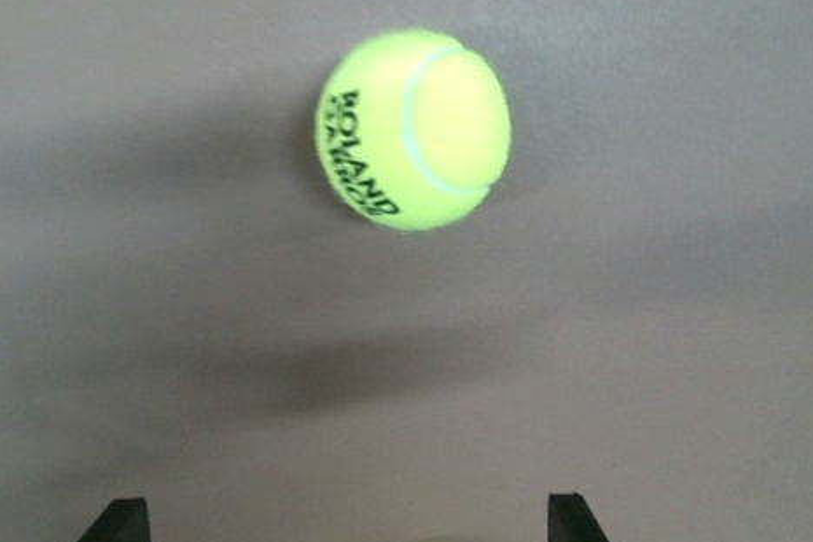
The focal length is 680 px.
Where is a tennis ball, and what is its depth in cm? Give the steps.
Location: (411, 112)
Endpoints: (412, 30), (412, 229)
Apparent size = 229 - 30 = 199 px
True size: about 6.5 cm
Depth = focal length * true size / apparent size = 680 * 6.5 / 199 = 22.2 cm
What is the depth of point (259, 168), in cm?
27.0
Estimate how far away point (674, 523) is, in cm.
31.0
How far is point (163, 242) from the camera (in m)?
0.275
